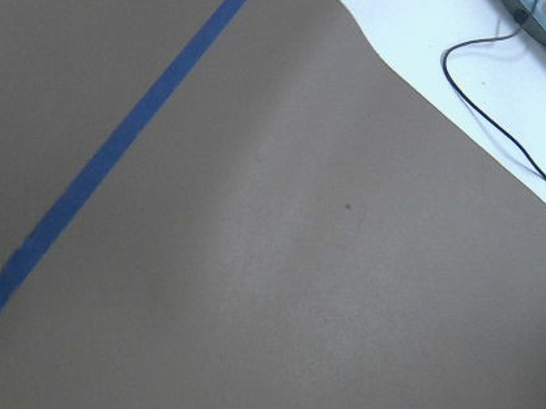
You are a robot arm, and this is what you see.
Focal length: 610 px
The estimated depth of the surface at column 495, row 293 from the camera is 380 mm.
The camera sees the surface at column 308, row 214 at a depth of 331 mm.
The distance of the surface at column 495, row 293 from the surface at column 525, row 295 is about 27 mm.
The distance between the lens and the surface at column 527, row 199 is 431 mm.
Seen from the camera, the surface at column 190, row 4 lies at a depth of 348 mm.
